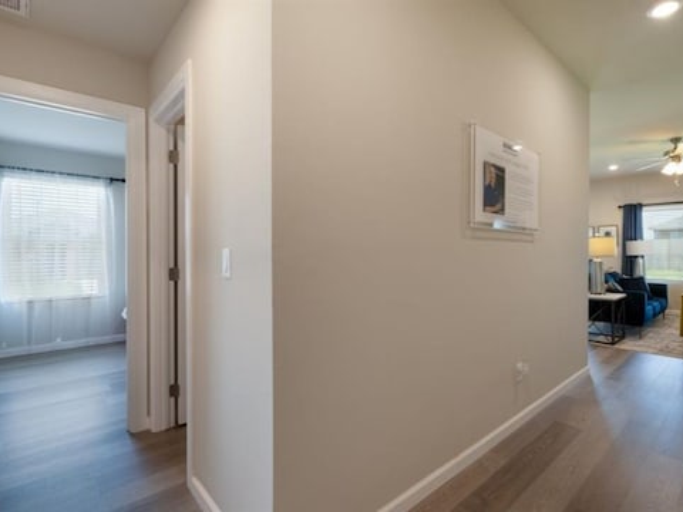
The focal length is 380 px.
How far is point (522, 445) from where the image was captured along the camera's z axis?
2198 mm

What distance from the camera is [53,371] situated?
4.19 meters

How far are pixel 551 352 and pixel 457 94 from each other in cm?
205

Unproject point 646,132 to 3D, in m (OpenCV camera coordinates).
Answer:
(3.95, -1.59, 4.44)

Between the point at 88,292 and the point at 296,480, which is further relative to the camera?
the point at 88,292

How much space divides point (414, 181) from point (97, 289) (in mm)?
5097

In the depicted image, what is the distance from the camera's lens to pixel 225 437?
1.70m

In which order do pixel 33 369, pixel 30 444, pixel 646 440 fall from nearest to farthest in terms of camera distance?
pixel 646 440
pixel 30 444
pixel 33 369

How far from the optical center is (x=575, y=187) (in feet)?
10.0

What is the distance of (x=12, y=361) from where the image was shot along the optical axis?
4.61 metres

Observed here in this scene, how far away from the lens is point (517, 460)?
2.06 meters

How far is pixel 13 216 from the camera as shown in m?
4.83

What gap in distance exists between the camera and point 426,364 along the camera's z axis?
182 cm

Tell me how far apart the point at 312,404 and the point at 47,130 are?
455cm

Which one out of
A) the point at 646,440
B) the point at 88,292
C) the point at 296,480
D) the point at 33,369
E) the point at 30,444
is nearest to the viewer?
the point at 296,480

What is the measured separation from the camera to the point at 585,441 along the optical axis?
7.21ft

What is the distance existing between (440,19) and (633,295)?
5.01 meters

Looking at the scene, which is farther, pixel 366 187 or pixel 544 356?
pixel 544 356

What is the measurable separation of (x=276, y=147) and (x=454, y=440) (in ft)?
5.64

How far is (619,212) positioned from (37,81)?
28.8 feet

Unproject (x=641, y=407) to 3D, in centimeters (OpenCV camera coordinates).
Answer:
(227, 114, 260)

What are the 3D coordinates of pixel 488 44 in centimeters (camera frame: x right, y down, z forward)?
(88, -125, 215)

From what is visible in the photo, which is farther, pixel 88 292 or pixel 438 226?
pixel 88 292
